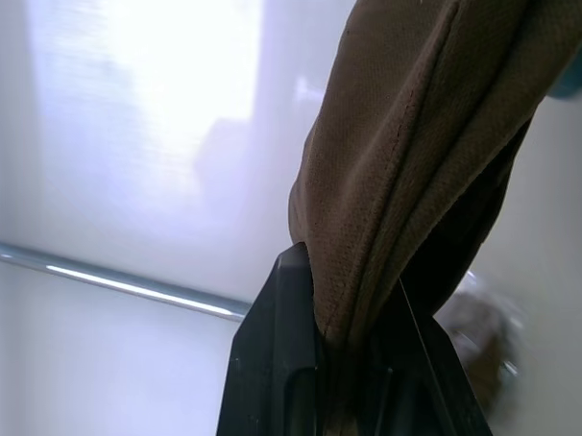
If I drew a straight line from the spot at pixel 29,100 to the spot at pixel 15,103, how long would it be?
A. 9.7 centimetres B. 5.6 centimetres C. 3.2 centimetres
C. 3.2 centimetres
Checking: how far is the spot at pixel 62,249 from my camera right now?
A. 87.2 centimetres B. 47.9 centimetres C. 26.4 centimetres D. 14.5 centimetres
A. 87.2 centimetres
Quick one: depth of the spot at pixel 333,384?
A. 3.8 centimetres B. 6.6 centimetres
B. 6.6 centimetres
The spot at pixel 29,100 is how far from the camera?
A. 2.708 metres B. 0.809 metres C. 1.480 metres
B. 0.809 metres
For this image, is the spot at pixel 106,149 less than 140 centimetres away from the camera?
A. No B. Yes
B. Yes
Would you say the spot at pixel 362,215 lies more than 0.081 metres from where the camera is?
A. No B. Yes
A. No
